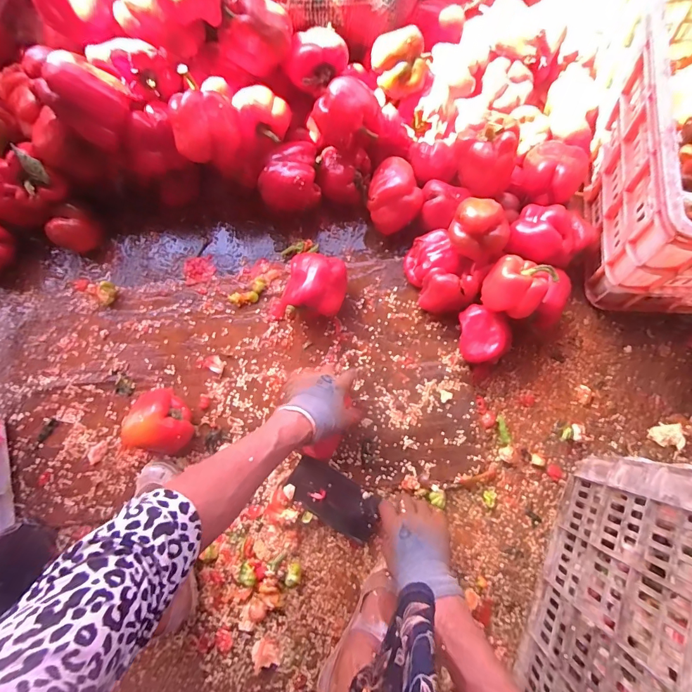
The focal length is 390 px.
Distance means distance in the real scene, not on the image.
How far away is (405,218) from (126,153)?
1.499ft

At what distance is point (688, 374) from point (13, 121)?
4.212 feet

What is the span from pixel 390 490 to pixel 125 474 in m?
0.426

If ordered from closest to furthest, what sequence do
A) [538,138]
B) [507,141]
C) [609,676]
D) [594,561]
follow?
1. [609,676]
2. [594,561]
3. [507,141]
4. [538,138]

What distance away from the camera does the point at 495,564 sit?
0.621 metres

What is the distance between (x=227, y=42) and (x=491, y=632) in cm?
99.9

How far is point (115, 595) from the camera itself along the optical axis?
0.871ft

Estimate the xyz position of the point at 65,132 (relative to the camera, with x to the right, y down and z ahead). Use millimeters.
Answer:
(-422, -322, 582)

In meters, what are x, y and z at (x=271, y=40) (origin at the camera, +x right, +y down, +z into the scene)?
(-0.116, -0.476, 0.603)

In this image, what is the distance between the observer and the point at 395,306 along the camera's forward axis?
0.684 meters

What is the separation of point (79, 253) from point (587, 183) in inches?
37.85

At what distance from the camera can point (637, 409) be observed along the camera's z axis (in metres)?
0.674

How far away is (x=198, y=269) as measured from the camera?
69.0 centimetres

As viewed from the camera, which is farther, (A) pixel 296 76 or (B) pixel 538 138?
(B) pixel 538 138

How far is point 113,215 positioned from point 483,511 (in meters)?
0.847

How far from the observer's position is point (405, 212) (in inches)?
25.39

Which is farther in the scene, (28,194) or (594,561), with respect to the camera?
(28,194)

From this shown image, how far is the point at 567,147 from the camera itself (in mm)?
653

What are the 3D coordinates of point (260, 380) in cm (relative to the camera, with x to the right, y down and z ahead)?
(-14.5, 5.8, 65.3)

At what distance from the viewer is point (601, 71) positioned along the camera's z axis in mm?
713

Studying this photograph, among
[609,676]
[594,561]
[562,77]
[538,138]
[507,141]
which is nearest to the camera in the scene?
[609,676]

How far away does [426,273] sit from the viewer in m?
0.637
